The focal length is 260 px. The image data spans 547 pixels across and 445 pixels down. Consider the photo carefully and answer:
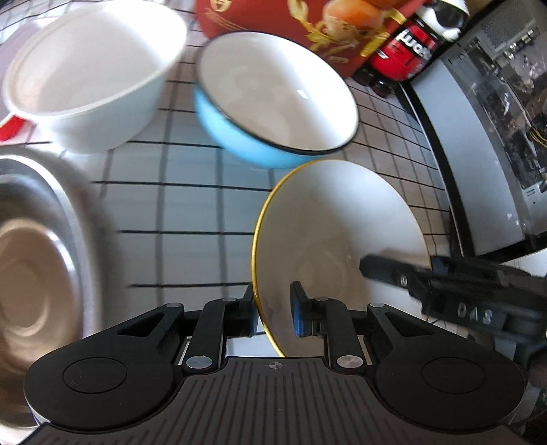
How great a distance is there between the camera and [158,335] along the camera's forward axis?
68 mm

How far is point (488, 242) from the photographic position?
264 mm

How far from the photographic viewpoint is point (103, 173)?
164 millimetres

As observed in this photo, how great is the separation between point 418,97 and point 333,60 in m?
0.194

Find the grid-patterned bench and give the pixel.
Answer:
[191, 212]

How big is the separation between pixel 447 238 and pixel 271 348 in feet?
1.029

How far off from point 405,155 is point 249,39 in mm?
278

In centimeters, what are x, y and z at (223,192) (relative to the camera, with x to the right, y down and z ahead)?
(-4.3, -2.6, 20.2)

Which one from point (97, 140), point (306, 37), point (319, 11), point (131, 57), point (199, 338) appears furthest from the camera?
point (306, 37)

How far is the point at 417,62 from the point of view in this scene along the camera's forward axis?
0.922 ft

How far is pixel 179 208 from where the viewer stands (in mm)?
183

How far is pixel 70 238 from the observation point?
133mm

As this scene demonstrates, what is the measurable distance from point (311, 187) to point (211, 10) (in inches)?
9.83

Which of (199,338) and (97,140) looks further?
(97,140)

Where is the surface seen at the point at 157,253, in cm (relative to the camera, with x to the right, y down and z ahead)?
(-8.4, 2.0, 16.7)

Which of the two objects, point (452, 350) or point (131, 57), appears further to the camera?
point (131, 57)

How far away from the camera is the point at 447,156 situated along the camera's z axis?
0.328 meters

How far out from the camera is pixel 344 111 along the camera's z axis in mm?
201
